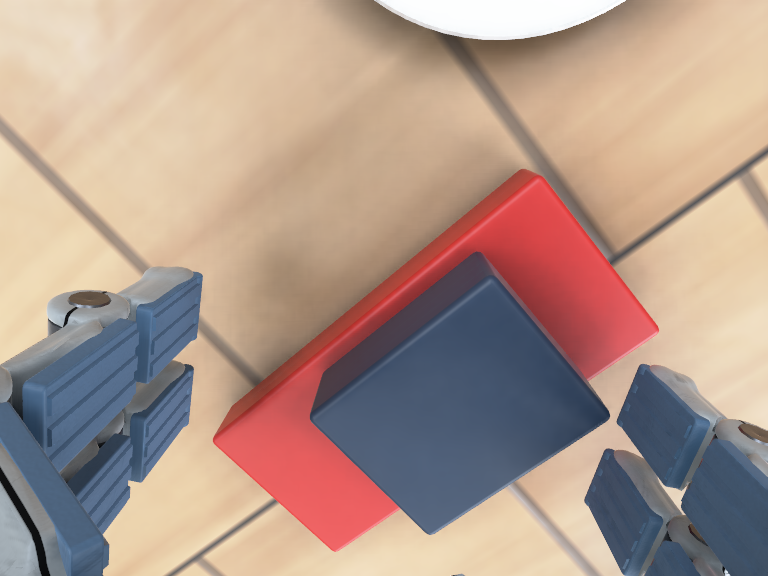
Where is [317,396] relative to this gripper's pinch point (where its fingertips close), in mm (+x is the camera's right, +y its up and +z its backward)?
(-24, 1, 7)

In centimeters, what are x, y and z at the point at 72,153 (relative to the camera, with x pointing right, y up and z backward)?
(-9.7, 4.2, -16.0)

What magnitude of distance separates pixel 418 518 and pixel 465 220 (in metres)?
0.085

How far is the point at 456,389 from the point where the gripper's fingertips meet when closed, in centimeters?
2.3

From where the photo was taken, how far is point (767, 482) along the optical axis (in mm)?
96

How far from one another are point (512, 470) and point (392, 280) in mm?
64

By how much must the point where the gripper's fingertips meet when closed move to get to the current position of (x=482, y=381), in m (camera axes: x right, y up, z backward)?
(0.018, 0.007, 0.020)

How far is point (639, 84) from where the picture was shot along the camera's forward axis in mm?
148

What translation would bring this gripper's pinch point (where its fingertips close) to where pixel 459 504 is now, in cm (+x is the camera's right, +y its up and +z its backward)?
(1.4, -2.8, 0.9)

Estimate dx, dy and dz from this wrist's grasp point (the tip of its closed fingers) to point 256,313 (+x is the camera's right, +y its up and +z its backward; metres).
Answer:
(-0.049, 0.021, -0.028)

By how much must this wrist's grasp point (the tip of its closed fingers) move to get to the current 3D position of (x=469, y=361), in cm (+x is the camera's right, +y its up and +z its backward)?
(1.5, 1.2, 2.2)

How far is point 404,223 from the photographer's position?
0.535ft

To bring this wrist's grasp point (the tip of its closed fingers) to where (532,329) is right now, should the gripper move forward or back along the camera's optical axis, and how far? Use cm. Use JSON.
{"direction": "back", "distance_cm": 2.5}

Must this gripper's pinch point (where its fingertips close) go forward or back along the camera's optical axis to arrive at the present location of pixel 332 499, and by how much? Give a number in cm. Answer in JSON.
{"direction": "forward", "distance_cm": 2.4}

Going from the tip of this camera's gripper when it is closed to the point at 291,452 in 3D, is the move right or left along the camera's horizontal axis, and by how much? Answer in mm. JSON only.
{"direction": "left", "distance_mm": 36}

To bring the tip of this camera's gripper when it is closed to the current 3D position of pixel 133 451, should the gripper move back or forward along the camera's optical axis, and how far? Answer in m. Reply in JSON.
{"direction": "back", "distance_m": 0.024}

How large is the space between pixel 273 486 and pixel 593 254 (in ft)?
0.405

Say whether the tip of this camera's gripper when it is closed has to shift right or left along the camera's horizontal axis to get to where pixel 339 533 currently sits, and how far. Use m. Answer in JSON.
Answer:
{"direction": "left", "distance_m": 0.021}

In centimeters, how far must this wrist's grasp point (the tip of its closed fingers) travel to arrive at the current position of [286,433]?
4.4

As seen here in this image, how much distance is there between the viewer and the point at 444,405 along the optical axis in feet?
0.422
